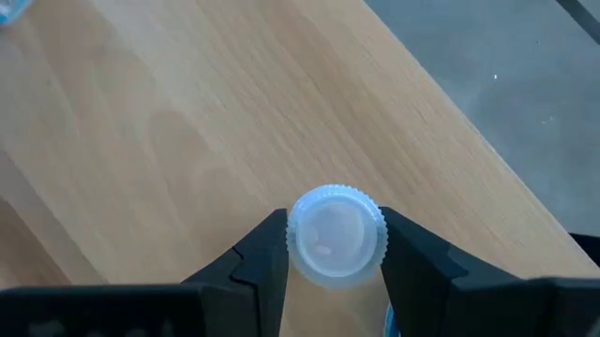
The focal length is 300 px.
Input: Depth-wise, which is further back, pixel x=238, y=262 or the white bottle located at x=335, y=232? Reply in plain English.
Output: It would be the white bottle located at x=335, y=232.
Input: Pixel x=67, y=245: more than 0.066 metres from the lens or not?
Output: yes
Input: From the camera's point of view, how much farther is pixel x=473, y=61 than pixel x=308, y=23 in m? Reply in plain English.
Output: That's about 1.002 metres.
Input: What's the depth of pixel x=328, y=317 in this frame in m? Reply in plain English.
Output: It's about 0.145 metres away.
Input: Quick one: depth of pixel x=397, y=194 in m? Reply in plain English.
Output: Its depth is about 0.152 metres.
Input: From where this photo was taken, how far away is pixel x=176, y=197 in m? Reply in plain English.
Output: The depth is 0.145 metres.
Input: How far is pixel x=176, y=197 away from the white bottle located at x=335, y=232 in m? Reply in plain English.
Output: roughly 0.089 metres
